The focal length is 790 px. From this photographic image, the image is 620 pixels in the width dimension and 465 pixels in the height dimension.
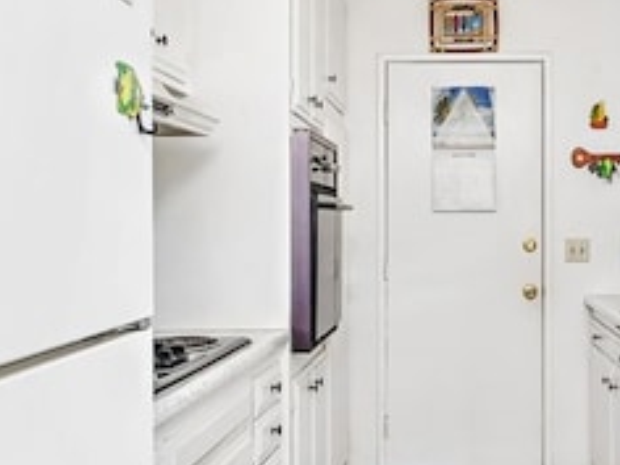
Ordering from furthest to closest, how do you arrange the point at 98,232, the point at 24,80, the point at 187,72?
1. the point at 187,72
2. the point at 98,232
3. the point at 24,80

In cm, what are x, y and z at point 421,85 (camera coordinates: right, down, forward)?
(56, -72, 387)

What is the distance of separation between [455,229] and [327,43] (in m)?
1.11

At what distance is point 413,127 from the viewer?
387 cm

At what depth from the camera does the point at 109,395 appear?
3.54 feet

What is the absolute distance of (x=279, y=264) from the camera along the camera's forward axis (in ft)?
8.89

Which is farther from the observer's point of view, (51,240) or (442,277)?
(442,277)

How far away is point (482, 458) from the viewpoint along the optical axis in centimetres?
378

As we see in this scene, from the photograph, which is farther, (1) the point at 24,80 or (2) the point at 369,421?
(2) the point at 369,421

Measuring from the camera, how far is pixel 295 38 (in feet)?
9.18

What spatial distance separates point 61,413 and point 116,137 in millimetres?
360

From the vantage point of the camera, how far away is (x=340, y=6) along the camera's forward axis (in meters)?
3.73

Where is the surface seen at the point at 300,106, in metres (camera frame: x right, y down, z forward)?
(-0.01, -0.44, 2.85)

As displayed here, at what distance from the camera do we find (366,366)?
3886 millimetres

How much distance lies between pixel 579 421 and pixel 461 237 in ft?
3.50

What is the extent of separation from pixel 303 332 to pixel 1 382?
6.17ft

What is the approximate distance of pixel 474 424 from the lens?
3.79 meters

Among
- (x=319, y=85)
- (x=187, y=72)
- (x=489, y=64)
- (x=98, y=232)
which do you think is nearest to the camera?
(x=98, y=232)

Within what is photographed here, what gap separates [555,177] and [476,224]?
45 centimetres

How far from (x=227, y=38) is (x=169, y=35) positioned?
443mm

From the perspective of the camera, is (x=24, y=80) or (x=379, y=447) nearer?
(x=24, y=80)

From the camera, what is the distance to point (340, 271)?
11.1ft

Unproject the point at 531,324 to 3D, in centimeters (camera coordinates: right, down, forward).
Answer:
(109, 45, 376)
